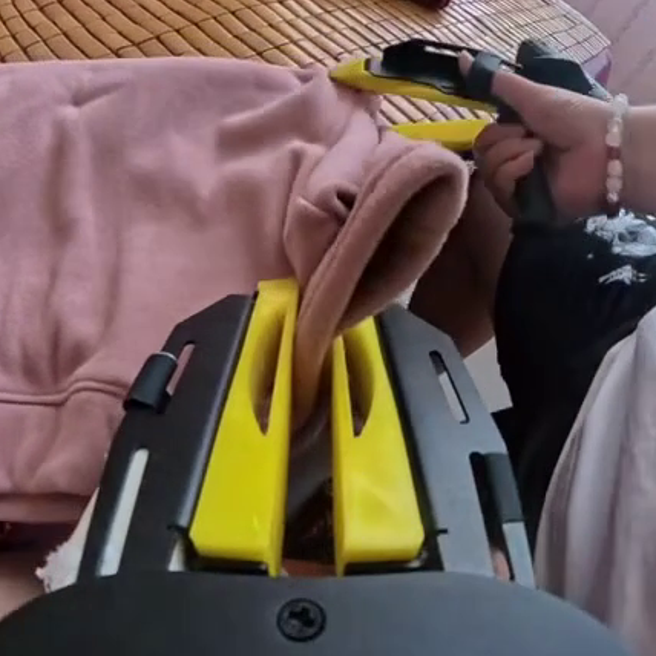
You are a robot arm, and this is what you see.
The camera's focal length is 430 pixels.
With the spot at pixel (x=592, y=302) as zero, what's the depth of the spot at pixel (x=55, y=8)?
=> by 9.6 cm
Where along the depth axis is the spot at pixel (x=8, y=31), counting from the camera?
=> The spot at pixel (x=8, y=31) sits about 40.3 cm away.
10 cm — is the spot at pixel (x=106, y=618) closer than that to the camera? Answer yes or no.
=> Yes
For this image, determine the depth of the spot at pixel (x=639, y=75).
=> About 145.0 cm.
How much distance lies between the spot at pixel (x=529, y=302) and the spot at pixel (x=106, y=618), point to point?
=> About 43.0 cm.
Roughly how far is the spot at pixel (x=94, y=22) from the spot at pixel (x=592, y=302) in the actual scene?
=> Estimated: 69.3 cm.
Tell me the distance from the camera to the spot at pixel (x=94, y=22).
=> 44.3 cm, roughly.
depth of the spot at pixel (x=529, y=302)
=> It's roughly 40.4 cm from the lens.
